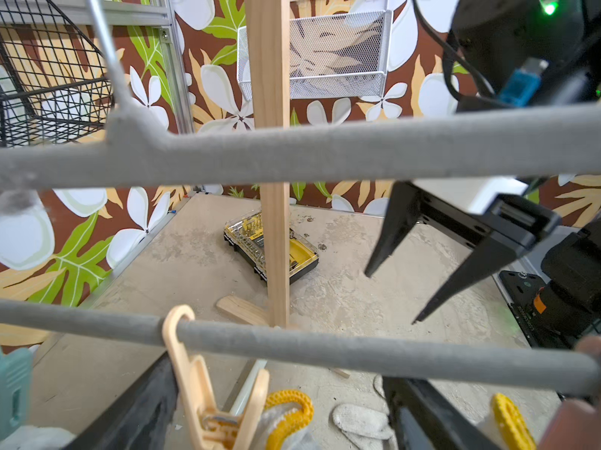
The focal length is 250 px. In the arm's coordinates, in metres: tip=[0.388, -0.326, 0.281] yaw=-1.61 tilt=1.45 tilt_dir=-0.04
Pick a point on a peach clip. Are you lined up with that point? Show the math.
Peach clip: at (195, 382)
Going straight down, the gripper lands: below the picture
Error right in the picture ≈ -0.030 m
Error up in the picture ≈ -0.009 m (measured in the arm's xy plane; from this camera angle, the point appears above the landing spot)
Picture right, in the arm's axes = (cos(yaw), sin(yaw)) = (cos(-1.61), sin(-1.61)) = (-0.039, -0.999)
Picture up, in the arm's axes = (-sin(yaw), cos(yaw)) = (0.999, -0.039)
Move = error right × picture right + error up × picture up = -0.030 × (-0.039, -0.999) + (-0.009) × (0.999, -0.039) = (-0.008, 0.030) m
New position = tip + move = (0.388, -0.326) + (-0.008, 0.030) = (0.380, -0.296) m
Length of the move = √((-0.008)² + 0.030²) = 0.031 m
Lined up (within 0.02 m)? 0.031 ≥ 0.02, so no
